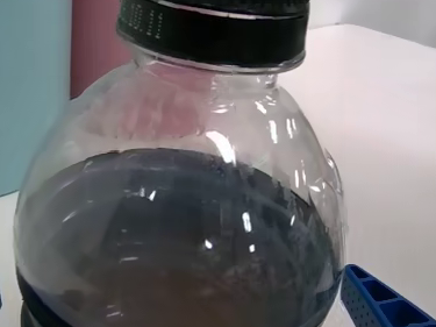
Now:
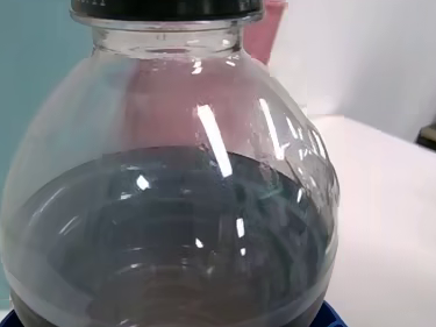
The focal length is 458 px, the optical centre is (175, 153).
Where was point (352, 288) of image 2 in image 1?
[354, 175]
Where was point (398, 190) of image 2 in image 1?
[410, 86]
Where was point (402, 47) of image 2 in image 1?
out of view
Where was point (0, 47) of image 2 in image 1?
out of view
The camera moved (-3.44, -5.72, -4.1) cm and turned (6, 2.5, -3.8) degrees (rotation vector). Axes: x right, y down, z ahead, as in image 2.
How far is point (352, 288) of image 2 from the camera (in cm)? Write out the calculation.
Same point in image 1: (354, 175)
Lens distortion: small
Corrected for the turn = (354, 175) rotated by (-6, -2.5, 3.8) degrees = (330, 234)
Parallax in y = 234 - 288 = -54 px
Pixels from centre = 234 - 153 = 81 px
Depth = (focal length * move down - pixels from centre * move ahead) / parallax = (458 * (-5.72) - 81 * (-4.1)) / (-54) = (-2619.76 - (-332.1)) / (-54) = -2287.66 / (-54) = 42.4 cm
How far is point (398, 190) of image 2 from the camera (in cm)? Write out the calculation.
Same point in image 1: (410, 86)
Lens distortion: small
Corrected for the turn = (410, 86) rotated by (-6, -2.5, 3.8) degrees = (386, 150)
Parallax in y = 150 - 190 = -40 px
Pixels from centre = 150 - 153 = -3 px
Depth = (focal length * move down - pixels from centre * move ahead) / parallax = (458 * (-5.72) - (-3) * (-4.1)) / (-40) = (-2619.76 - 12.3) / (-40) = -2632.06 / (-40) = 65.8 cm
